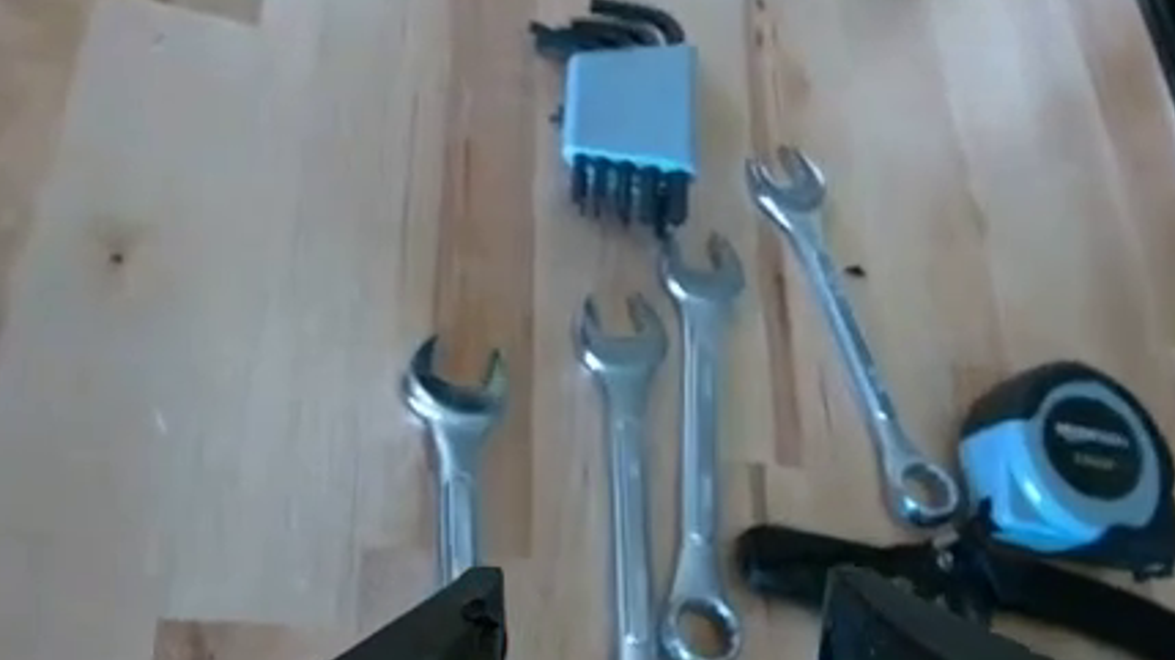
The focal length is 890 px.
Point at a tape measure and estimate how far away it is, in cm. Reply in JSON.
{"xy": [1069, 469], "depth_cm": 26.7}
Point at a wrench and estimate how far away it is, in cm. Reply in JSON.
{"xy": [790, 198], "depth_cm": 30.9}
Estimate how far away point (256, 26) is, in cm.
26.7
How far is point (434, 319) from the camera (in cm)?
25.0
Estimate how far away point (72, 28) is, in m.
0.247
